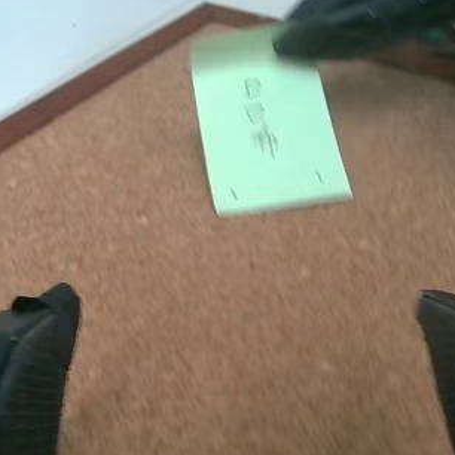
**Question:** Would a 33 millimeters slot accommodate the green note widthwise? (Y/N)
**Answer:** N

